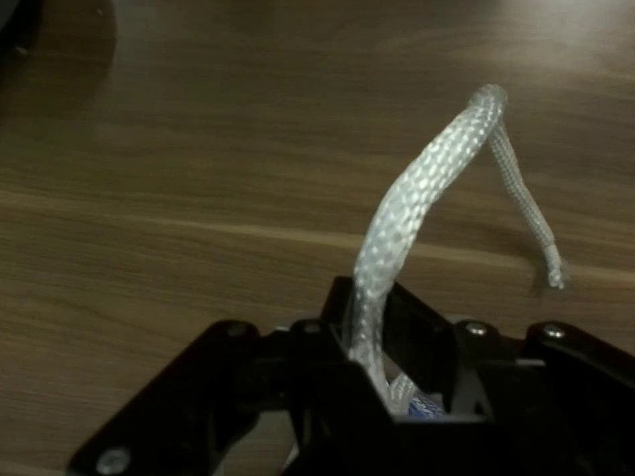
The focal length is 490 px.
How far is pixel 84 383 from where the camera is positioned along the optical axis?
47.2 cm

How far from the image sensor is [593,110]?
0.453 metres

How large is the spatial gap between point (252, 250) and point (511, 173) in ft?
0.784

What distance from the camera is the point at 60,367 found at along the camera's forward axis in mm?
471

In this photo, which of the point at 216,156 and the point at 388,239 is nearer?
the point at 388,239

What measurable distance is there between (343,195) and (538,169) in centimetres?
17.3

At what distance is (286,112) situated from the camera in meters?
0.451

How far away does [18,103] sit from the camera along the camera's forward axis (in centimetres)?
44.9

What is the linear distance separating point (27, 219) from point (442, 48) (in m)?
0.421

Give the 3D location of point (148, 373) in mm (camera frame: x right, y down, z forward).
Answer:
(-167, 134, 472)

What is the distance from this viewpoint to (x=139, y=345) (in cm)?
47.0

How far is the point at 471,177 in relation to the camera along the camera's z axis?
17.98 inches

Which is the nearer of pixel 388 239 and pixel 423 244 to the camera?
pixel 388 239

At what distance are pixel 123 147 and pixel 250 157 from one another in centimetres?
12.2

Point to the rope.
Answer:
(414, 190)

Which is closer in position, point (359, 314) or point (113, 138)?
point (359, 314)

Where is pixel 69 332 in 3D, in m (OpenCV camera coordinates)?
(-0.246, 0.094, 0.469)

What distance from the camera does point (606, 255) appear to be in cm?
46.7
